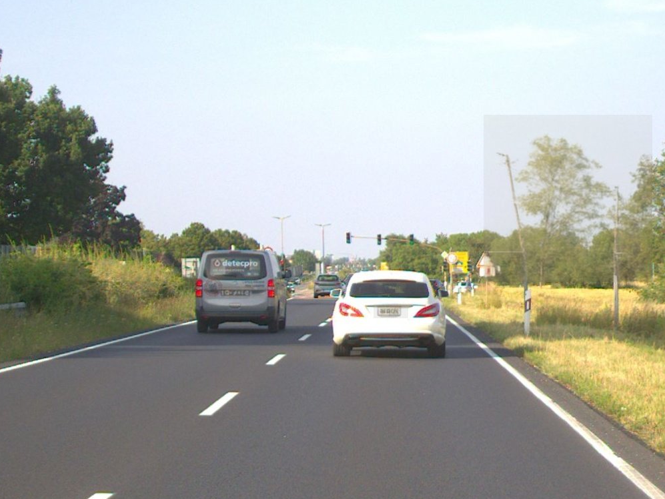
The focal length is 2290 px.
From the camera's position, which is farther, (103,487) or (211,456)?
(211,456)

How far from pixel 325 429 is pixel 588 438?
2.46 metres

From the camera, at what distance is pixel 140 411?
77.9ft

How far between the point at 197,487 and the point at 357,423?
6.57 m

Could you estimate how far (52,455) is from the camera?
1773cm

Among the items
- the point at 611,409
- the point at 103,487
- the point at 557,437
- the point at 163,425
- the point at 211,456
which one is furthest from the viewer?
the point at 611,409

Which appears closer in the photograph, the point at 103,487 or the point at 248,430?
the point at 103,487

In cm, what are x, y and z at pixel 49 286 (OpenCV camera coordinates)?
(-618, 81, 5024)

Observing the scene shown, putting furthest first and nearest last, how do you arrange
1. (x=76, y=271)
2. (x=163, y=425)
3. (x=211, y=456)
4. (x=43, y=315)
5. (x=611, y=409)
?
(x=76, y=271) > (x=43, y=315) > (x=611, y=409) > (x=163, y=425) > (x=211, y=456)

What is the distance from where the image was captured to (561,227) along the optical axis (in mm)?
61034

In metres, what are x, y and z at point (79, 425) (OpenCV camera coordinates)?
(-2.36, 1.64, 21.39)

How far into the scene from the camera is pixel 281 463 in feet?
57.9

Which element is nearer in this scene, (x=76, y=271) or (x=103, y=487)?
(x=103, y=487)

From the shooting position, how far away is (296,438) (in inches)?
787

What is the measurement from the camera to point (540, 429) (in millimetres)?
20954

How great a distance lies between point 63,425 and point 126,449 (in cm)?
267

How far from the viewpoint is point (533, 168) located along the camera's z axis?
6106cm

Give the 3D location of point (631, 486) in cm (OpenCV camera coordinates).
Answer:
(208, 164, 1581)

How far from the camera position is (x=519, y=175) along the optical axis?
2393 inches

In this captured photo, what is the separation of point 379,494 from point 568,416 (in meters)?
8.12

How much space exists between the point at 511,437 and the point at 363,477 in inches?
153

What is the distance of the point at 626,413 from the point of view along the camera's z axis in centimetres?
2361

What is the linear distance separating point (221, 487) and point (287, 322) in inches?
1395
